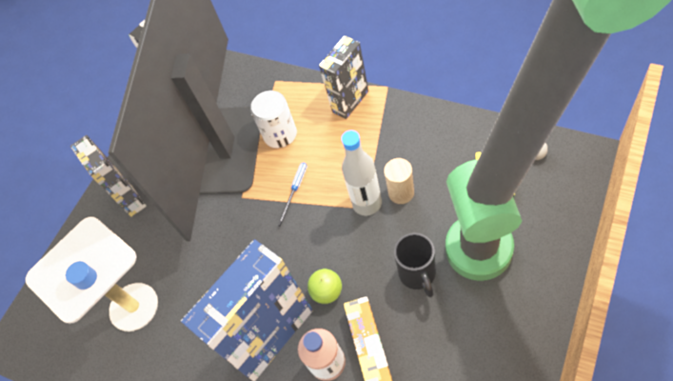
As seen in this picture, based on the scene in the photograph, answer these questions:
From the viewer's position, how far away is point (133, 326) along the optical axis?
1.203 meters

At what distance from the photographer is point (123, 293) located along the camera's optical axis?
1.164 meters

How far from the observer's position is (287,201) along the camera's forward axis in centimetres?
129.1

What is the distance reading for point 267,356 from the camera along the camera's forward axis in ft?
3.643

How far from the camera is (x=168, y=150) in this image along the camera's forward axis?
43.74 inches

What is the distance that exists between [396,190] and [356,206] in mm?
85

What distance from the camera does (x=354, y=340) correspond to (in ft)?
3.557

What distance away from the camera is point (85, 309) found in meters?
1.015

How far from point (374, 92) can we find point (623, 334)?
3.391 feet

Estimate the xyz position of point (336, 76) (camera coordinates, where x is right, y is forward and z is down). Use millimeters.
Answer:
(0, 1246, -226)

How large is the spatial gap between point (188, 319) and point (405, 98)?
69.5 centimetres

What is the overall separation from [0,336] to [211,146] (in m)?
0.560

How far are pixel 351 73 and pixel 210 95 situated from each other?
28.8cm

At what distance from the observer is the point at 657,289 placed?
5.927 feet

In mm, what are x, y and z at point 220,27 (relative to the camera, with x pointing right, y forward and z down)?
(-255, 1390, -359)

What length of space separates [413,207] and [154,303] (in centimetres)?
53.7

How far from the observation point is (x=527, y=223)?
118.2 cm

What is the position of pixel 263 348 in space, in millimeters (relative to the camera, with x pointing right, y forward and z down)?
(-125, 1075, 269)
